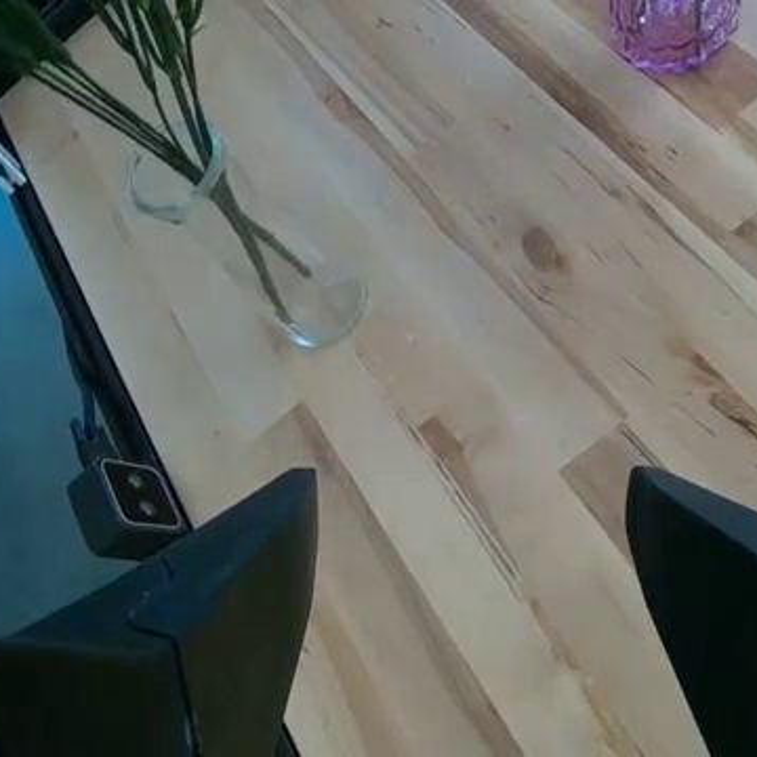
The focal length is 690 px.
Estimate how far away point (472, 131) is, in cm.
41.7
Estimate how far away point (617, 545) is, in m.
0.32
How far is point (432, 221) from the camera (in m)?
0.41
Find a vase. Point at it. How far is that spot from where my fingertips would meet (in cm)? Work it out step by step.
Where the fingertips would meet: at (481, 497), depth ≈ 10.9 cm
Vase: at (669, 32), depth ≈ 35.9 cm
Forward = object depth - fingertip depth = 35.9 - 10.9 = 25.0 cm
Right of the fingertips ≈ 12.4 cm
Down from the fingertips ≈ -20.3 cm
Straight-line distance = sqrt(forward^2 + right^2 + down^2) = sqrt(25.0^2 + 12.4^2 + (-20.3)^2) = 34.5 cm
